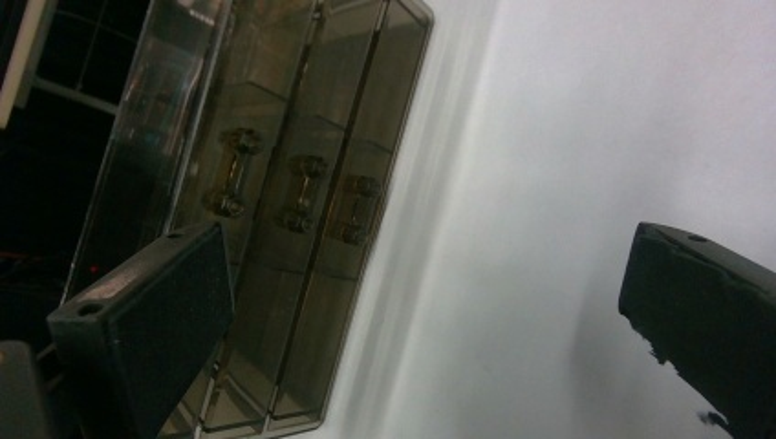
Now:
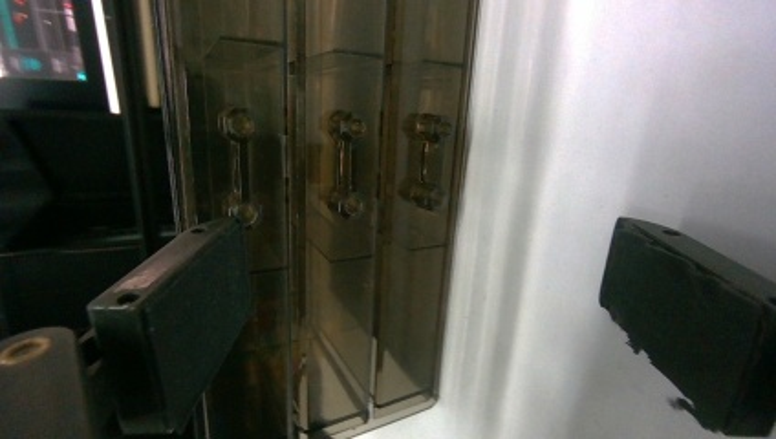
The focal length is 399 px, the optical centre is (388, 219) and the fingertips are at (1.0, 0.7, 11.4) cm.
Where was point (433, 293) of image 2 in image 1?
[339, 319]
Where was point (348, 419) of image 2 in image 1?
[241, 427]
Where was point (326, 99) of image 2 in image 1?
[302, 145]
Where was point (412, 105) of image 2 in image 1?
[355, 169]
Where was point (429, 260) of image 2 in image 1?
[341, 291]
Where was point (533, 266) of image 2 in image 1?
[425, 293]
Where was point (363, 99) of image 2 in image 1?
[325, 153]
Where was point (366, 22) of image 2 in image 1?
[340, 104]
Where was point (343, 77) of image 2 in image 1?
[316, 134]
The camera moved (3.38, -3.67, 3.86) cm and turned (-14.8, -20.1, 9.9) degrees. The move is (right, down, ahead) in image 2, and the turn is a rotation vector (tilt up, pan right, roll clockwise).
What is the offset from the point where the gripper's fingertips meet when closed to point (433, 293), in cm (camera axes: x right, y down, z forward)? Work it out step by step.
In image 1: (339, 319)
Lens distortion: small
With the camera's turn undone = (339, 319) rotated by (14.8, 20.1, -9.9) degrees = (489, 209)
Shift in y = 209 - 293 = -84 px
Pixels from centre = 209 - 219 = -10 px
Depth = (focal length * move down - pixels from centre * move ahead) / shift = (399 * (-3.67) - (-10) * 3.86) / (-84) = (-1464.33 - (-38.6)) / (-84) = -1425.73 / (-84) = 17.0 cm
Right of the camera = (x - centre x) * depth / focal length = (433 - 388) * 17.0 / 399 = 1.9 cm
Down from the camera = (y - centre y) * depth / focal length = (293 - 219) * 17.0 / 399 = 3.2 cm
Offset = (right, down, depth) - fingertips = (1.9, 3.2, 17.0) - (1.0, 0.7, 11.4) = (0.9, 2.5, 5.6) cm
Would the fingertips close on that exact spot? no
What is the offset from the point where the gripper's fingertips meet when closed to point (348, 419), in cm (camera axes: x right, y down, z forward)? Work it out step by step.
In image 1: (241, 427)
Lens distortion: small
With the camera's turn undone = (241, 427) rotated by (14.8, 20.1, -9.9) degrees = (418, 310)
Shift in y = 310 - 419 = -109 px
Pixels from centre = 310 - 219 = 91 px
Depth = (focal length * move down - pixels from centre * move ahead) / shift = (399 * (-3.67) - 91 * 3.86) / (-109) = (-1464.33 - 351.26) / (-109) = -1815.59 / (-109) = 16.7 cm
Right of the camera = (x - centre x) * depth / focal length = (348 - 388) * 16.7 / 399 = -1.7 cm
Down from the camera = (y - centre y) * depth / focal length = (419 - 219) * 16.7 / 399 = 8.4 cm
Offset = (right, down, depth) - fingertips = (-1.7, 8.4, 16.7) - (1.0, 0.7, 11.4) = (-2.7, 7.7, 5.3) cm
Would the fingertips close on that exact spot? no
